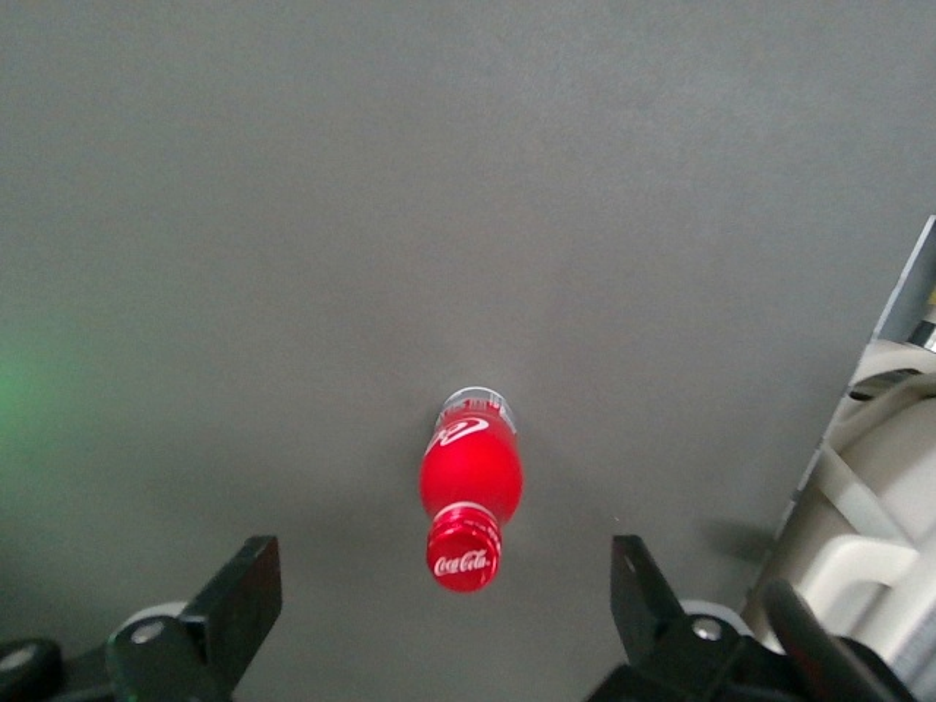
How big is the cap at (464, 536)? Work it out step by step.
Physical span ≈ 3.2 cm
Opposite edges: (464, 502), (464, 591)
Span in pixels = 591 - 502 = 89 px
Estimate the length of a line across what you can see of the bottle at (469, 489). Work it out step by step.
Physical span ≈ 4.5 cm
Opposite edges: (420, 489), (521, 489)
Span in pixels = 521 - 420 = 101 px
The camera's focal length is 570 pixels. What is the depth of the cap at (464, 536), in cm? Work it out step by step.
Depth = focal length × physical span / span in pixels = 570 × 3.2 / 89 = 20.5 cm
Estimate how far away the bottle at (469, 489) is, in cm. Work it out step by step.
Depth = focal length × physical span / span in pixels = 570 × 4.5 / 101 = 25.4 cm
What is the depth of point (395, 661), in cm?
41.8
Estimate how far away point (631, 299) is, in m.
0.366
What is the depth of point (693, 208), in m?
0.356
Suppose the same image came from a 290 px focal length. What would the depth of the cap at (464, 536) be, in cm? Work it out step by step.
Depth = focal length × physical span / span in pixels = 290 × 3.2 / 89 = 10.4 cm
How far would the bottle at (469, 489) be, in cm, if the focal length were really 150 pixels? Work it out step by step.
Depth = focal length × physical span / span in pixels = 150 × 4.5 / 101 = 6.7 cm
